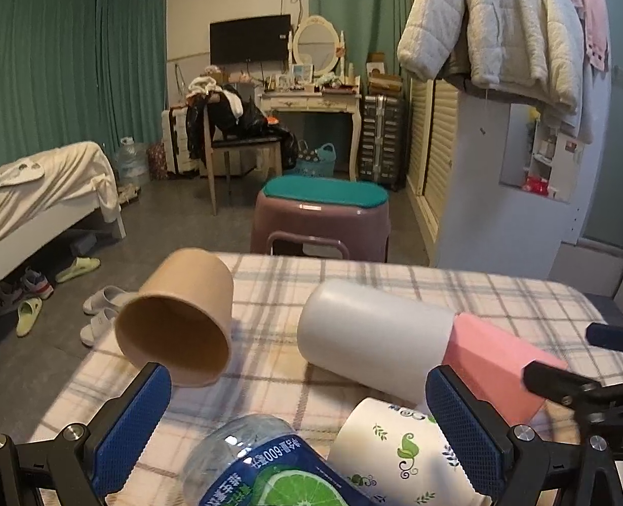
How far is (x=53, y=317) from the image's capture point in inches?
38.43

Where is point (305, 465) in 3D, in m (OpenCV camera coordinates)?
(-0.002, 0.092, 0.113)

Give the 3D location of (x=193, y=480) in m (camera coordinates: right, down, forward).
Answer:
(-0.052, 0.100, 0.103)

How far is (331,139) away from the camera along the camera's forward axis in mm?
2375

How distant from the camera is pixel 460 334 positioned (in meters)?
0.209

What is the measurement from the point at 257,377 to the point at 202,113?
169.9 cm

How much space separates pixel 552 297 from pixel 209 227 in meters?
1.672

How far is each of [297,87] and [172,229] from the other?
1.419 metres

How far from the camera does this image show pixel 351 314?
197 mm

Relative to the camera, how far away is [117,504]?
4.69 inches

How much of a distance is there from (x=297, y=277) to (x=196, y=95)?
1633 mm

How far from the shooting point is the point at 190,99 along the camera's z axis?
1.571 meters

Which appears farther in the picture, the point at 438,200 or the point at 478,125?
the point at 438,200

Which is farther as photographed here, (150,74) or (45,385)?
(150,74)

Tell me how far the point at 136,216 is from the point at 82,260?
26.18 inches

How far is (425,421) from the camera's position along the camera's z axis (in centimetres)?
13.5

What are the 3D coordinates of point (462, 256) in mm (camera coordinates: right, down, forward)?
(654, 6, 1242)

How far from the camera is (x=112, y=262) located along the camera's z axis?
1.367 meters

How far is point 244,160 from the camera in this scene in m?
2.504

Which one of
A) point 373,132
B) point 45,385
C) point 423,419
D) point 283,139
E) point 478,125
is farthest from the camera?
point 373,132

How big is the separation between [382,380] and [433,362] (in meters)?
0.033

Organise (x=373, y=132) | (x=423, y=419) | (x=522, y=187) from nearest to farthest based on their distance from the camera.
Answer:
1. (x=423, y=419)
2. (x=522, y=187)
3. (x=373, y=132)
